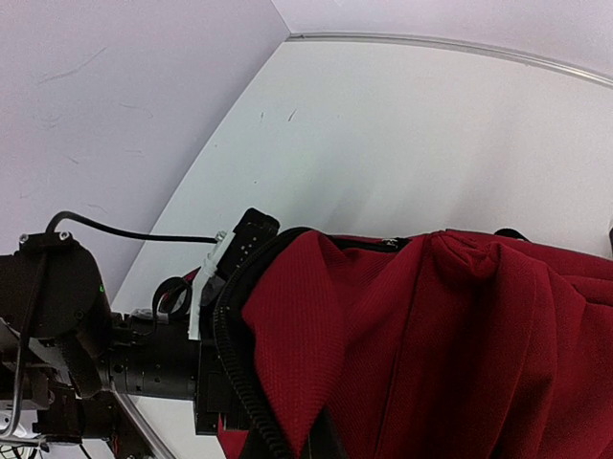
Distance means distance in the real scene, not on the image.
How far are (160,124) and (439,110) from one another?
1.434ft

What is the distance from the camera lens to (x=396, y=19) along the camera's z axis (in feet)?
1.549

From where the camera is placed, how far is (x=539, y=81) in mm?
331

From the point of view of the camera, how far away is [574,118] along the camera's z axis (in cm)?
29.3

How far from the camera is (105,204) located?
482mm

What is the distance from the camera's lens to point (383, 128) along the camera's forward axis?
16.18 inches

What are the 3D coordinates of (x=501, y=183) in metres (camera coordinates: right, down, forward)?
(0.221, -0.051, 0.313)

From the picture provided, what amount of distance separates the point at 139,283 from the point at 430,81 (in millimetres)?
554

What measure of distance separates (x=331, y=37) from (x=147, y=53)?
1.128 feet

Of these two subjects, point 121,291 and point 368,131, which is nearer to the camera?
point 368,131

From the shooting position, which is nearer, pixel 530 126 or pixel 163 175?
pixel 530 126

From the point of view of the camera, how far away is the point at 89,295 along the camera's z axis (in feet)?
0.409

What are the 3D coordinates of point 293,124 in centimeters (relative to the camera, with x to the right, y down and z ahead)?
(-0.9, -16.1, 48.8)

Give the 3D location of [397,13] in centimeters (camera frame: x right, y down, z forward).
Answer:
(16.4, -36.6, 45.9)

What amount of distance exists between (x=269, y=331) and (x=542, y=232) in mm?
314

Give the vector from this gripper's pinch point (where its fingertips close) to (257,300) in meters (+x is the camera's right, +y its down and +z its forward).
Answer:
(-0.016, -0.028, 0.010)

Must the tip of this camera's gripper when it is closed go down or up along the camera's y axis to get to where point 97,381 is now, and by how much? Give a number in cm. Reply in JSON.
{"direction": "down", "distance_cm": 3.7}

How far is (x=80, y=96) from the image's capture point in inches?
15.27

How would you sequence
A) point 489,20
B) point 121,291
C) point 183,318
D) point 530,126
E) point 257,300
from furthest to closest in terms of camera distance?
point 121,291
point 489,20
point 530,126
point 183,318
point 257,300

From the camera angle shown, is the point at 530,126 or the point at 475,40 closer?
the point at 530,126

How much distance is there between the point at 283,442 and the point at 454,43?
1.838 feet

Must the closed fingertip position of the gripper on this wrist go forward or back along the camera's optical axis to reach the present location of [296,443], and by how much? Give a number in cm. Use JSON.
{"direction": "back", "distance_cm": 2.9}

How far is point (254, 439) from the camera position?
0.222 ft

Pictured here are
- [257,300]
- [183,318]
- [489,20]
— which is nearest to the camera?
[257,300]

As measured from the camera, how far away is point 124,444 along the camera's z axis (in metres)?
0.367

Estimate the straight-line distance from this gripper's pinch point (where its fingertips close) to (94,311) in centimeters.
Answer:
10.1

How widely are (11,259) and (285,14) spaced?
2.224ft
